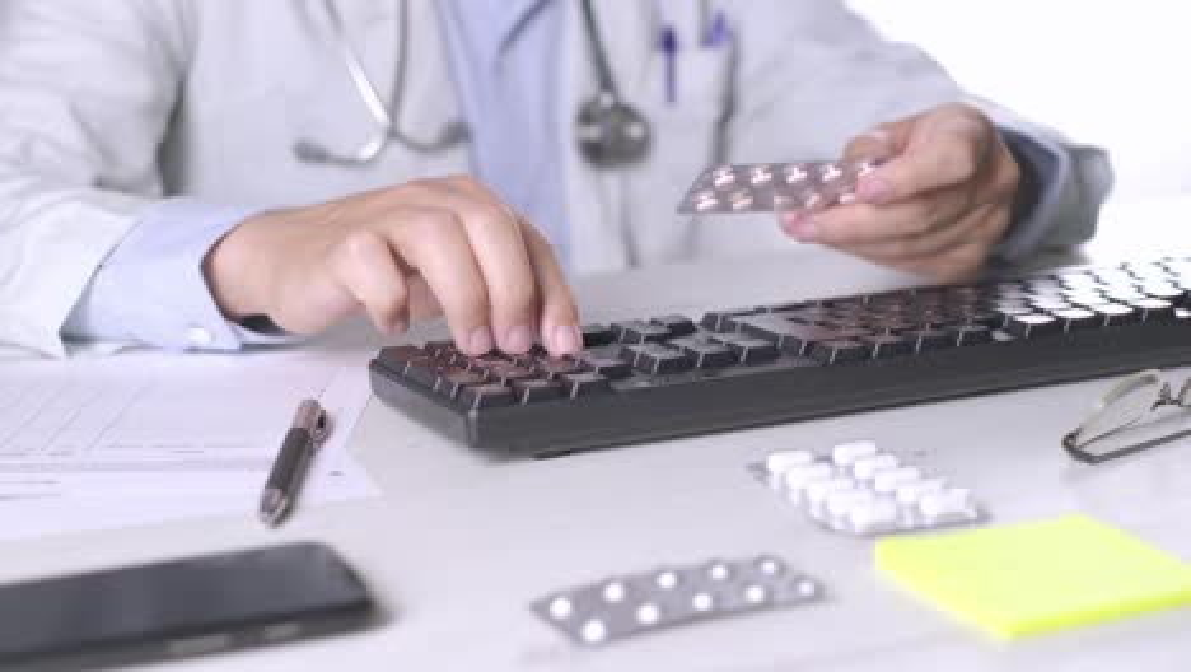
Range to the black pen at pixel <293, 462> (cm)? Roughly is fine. 85 cm
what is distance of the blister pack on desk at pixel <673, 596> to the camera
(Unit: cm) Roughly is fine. 72 cm
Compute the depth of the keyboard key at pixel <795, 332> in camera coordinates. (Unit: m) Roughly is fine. 0.93 m
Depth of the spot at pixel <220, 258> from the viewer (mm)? 1075 mm
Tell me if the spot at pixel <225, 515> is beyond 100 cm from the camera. No
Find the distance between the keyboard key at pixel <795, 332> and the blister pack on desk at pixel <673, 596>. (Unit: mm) 231 mm
